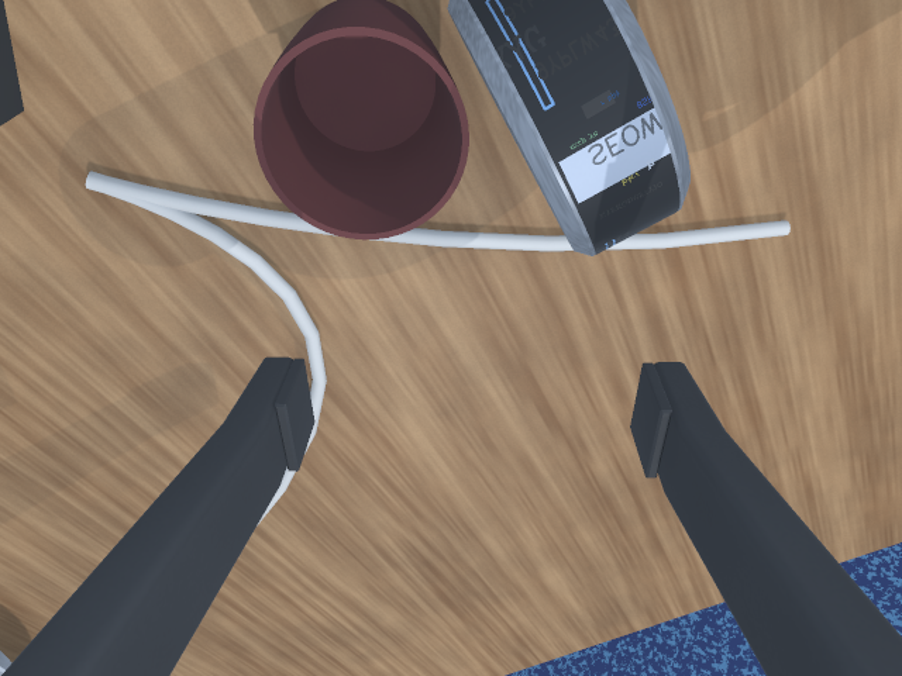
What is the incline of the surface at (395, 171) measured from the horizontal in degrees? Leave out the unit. 88
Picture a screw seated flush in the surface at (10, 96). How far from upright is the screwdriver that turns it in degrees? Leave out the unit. 90
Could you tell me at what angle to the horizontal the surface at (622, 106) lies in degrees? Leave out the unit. 14
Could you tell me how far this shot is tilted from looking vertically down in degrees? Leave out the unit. 36
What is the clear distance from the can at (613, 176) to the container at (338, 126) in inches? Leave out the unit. 0.3
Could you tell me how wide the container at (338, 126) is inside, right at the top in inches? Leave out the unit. 2.0
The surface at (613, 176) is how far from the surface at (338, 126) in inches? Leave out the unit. 4.2
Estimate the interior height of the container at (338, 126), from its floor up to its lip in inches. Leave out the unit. 2.4
